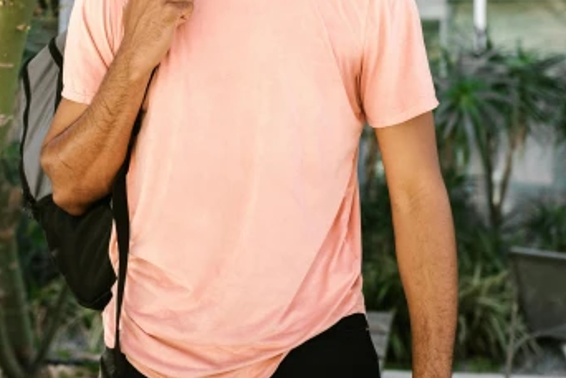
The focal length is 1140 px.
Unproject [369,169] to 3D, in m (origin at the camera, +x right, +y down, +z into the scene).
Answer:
(0.56, -0.13, 7.51)

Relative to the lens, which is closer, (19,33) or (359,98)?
(359,98)

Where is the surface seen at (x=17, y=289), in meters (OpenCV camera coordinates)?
(-1.18, 0.44, 5.04)

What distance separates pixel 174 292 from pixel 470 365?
4.97 metres

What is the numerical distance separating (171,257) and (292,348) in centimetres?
20

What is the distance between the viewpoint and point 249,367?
1.51 m

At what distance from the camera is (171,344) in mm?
1533

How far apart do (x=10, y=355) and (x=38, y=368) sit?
0.59ft

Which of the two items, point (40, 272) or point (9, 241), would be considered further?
point (40, 272)

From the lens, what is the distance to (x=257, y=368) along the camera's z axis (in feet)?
4.95

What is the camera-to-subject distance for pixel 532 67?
25.4 feet

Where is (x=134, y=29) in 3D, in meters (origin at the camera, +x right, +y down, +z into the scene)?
(-0.20, -0.21, 1.50)

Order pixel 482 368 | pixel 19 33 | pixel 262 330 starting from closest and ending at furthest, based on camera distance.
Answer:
pixel 262 330 < pixel 19 33 < pixel 482 368

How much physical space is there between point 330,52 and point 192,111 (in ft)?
0.67

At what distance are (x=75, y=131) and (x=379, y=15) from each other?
452mm

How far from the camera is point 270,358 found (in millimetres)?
1512

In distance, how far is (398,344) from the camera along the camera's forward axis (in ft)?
20.7

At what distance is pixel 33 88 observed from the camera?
181cm

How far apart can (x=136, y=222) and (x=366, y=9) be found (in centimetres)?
43

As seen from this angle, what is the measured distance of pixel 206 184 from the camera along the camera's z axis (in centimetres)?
152

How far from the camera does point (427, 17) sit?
355 inches

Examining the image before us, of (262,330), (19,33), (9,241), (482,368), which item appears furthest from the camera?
(482,368)
